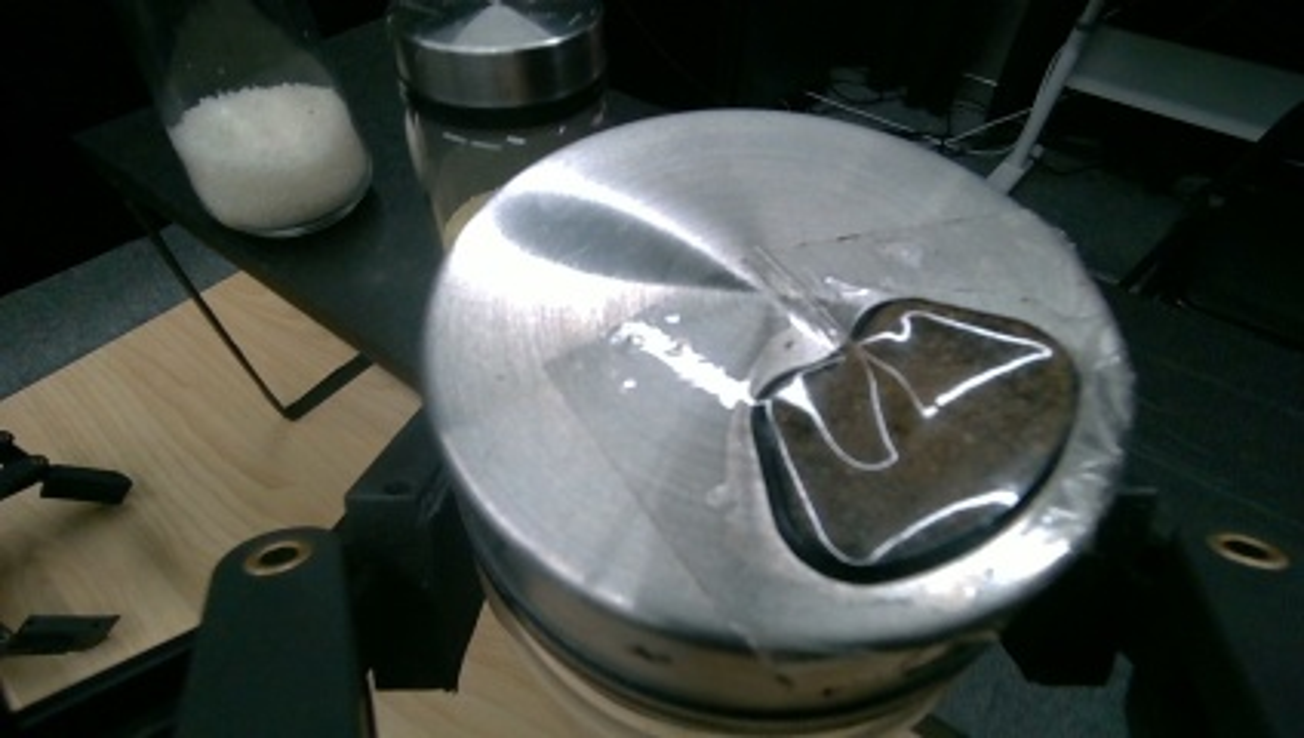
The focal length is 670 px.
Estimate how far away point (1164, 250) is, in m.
1.011
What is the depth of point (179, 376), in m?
0.488
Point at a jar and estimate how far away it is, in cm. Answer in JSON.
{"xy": [250, 106], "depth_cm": 22.5}
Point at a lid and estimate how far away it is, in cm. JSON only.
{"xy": [508, 53], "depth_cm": 15.8}
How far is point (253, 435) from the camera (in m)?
0.458
